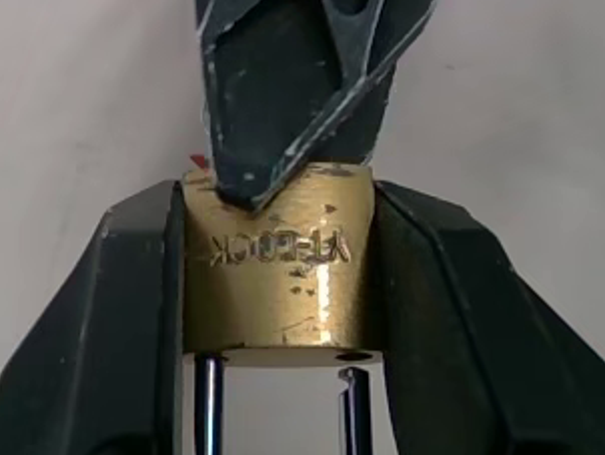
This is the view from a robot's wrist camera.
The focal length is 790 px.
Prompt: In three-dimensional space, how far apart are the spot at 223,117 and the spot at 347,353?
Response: Around 3 centimeters.

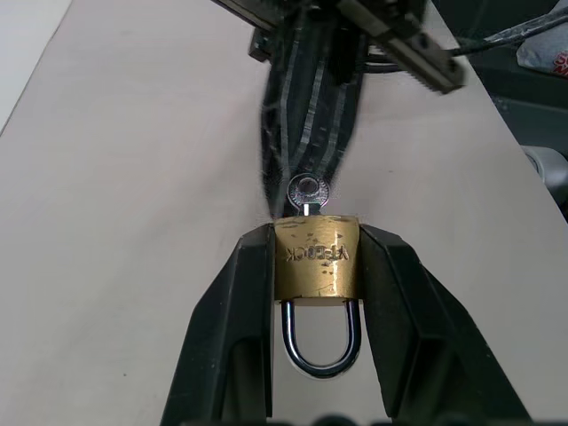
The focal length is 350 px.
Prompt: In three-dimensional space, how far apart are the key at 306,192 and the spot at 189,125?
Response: Around 16 centimeters.

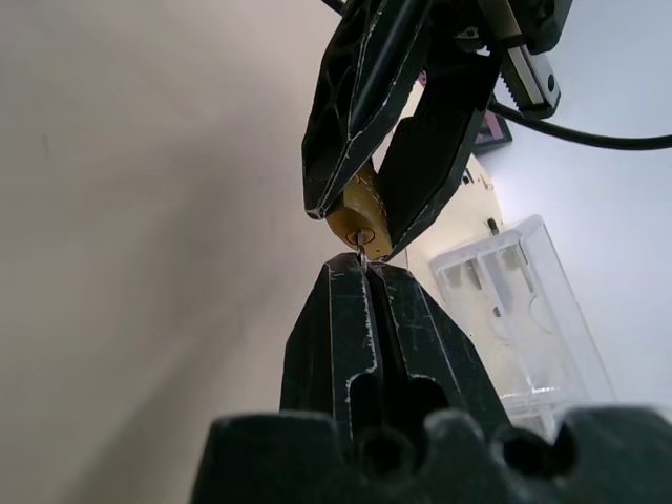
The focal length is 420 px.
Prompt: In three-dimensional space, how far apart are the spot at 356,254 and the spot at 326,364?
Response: Around 5 centimeters.

